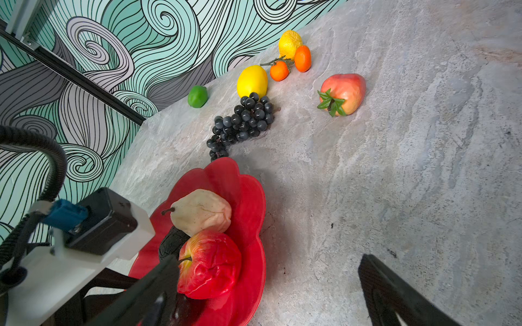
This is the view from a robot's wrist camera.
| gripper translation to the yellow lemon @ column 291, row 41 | right 5 centimeters, up 13 centimeters, forward 38 centimeters |
